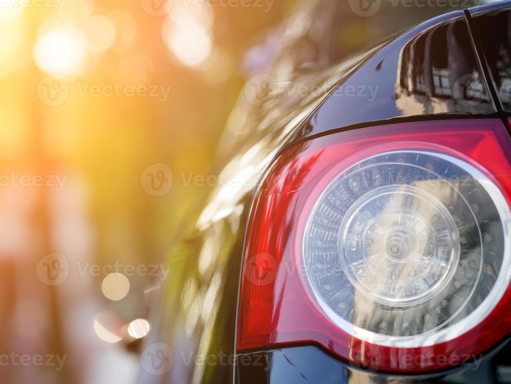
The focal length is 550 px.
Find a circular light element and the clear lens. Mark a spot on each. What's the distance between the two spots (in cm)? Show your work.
Circular light element: at (398, 245), depth ≈ 43.4 cm
Clear lens: at (406, 244), depth ≈ 43.4 cm
Offset in the image plane ≈ 0.6 cm
Depth offset = 43.4 − 43.4 = 0.0 cm
Total distance = √(offset in the image plane² + depth offset²) = √(0.6² + 0.0²) = 0.6 cm
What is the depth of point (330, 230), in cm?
44.8
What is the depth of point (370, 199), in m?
0.439
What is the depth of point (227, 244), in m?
0.501
